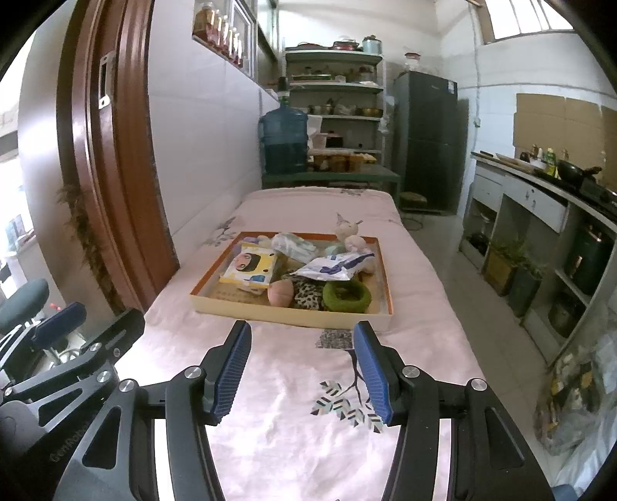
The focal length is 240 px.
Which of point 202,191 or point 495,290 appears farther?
point 495,290

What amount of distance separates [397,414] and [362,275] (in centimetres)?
36.3

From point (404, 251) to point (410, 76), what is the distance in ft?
6.978

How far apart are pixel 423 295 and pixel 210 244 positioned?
481 mm

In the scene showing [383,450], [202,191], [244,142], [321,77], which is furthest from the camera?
[321,77]

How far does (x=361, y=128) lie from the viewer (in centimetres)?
220.3

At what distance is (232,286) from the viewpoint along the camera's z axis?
40.3cm

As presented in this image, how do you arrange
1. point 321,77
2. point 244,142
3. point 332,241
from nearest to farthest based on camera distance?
point 332,241
point 244,142
point 321,77

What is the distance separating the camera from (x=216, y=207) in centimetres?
67.9

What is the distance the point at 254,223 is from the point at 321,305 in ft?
1.276

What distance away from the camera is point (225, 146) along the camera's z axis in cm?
71.3

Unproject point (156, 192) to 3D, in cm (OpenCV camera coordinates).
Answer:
(-28.1, -13.5, 37.6)

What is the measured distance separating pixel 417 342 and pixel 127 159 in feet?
1.725

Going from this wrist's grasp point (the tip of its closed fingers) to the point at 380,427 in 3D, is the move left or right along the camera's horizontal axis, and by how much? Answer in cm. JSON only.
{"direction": "right", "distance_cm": 7.7}

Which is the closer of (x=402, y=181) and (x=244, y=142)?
(x=244, y=142)

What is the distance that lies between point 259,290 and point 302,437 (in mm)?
236

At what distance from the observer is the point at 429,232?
6.082ft

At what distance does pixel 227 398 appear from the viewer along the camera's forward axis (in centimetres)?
7.6

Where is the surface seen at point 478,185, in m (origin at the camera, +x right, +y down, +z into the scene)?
(1.179, -0.527, 1.231)

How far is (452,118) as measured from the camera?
5.585 feet

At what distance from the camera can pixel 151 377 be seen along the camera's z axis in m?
0.235

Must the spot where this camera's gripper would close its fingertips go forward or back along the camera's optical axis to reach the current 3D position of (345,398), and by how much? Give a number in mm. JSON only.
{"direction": "forward", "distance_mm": 99}

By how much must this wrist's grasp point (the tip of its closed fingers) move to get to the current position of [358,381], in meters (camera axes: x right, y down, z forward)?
(0.061, 0.100, 0.117)

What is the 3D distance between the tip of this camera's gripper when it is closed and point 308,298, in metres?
0.208

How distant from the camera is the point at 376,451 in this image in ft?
0.554

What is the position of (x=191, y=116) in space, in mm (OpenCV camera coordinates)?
(-279, -363, 455)

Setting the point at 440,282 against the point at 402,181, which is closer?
the point at 440,282
